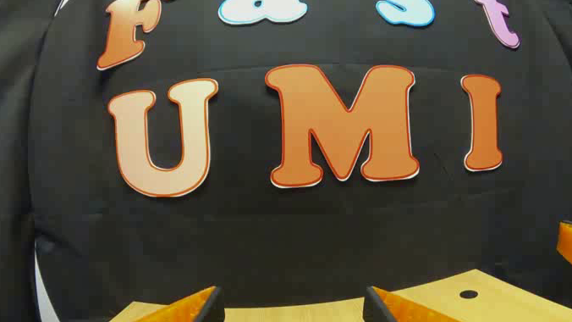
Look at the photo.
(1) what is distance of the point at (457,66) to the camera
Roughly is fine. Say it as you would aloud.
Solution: Seven hundred twenty-five millimetres
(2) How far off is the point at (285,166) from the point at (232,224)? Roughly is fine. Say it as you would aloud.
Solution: Two hundred thirty-four millimetres
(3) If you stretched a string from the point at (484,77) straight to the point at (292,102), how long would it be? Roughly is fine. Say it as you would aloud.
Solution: Seven hundred thirty-four millimetres
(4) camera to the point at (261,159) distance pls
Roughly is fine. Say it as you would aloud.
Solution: Seven hundred five millimetres
